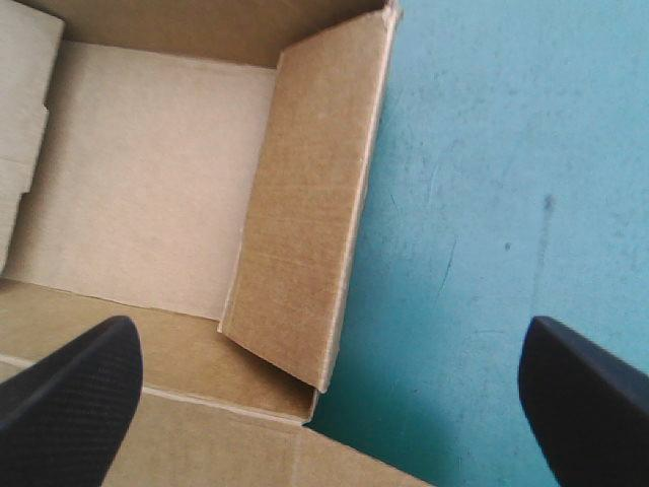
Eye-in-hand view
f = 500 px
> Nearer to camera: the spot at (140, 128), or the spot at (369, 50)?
the spot at (369, 50)
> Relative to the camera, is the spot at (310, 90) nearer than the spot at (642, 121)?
yes
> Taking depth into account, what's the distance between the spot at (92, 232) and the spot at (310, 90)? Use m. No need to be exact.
0.19 m
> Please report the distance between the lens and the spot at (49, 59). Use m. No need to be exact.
0.33 m
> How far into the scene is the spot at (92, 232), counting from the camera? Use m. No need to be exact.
0.35 m
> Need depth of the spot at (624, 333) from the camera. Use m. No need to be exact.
0.30 m
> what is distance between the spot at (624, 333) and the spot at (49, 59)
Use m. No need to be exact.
0.40 m
